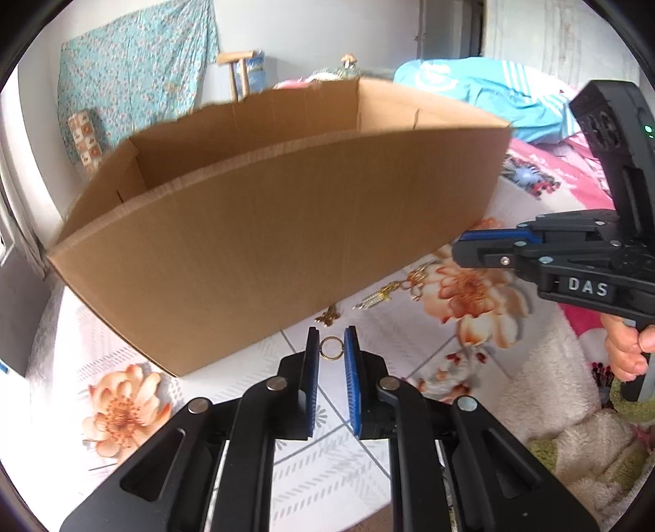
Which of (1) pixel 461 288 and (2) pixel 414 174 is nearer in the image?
(2) pixel 414 174

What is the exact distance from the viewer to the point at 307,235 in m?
0.11

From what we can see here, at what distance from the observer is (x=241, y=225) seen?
0.285ft

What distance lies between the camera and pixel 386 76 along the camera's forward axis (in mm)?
727

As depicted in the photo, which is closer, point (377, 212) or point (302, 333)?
point (377, 212)

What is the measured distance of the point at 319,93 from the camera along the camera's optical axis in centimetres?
25.3

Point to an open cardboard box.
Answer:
(262, 246)

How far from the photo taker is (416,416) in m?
0.06

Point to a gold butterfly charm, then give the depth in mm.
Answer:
(328, 316), 164 mm

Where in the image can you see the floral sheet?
(123,416)

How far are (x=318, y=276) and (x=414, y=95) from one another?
22.7 cm

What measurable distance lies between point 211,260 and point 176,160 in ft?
0.72

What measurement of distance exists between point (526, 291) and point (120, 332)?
281mm

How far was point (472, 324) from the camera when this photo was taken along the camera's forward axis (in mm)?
154

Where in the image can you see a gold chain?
[393,289]

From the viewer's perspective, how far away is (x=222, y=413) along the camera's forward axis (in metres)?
0.07

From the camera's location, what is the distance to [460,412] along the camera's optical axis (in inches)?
2.41

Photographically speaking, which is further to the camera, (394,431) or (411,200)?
(411,200)

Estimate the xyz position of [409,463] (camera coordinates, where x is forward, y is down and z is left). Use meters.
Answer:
(0.046, 0.045, -0.020)

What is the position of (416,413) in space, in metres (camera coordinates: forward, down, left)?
(0.063, 0.040, -0.026)

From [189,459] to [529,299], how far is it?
0.24 meters

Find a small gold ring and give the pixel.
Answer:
(330,348)
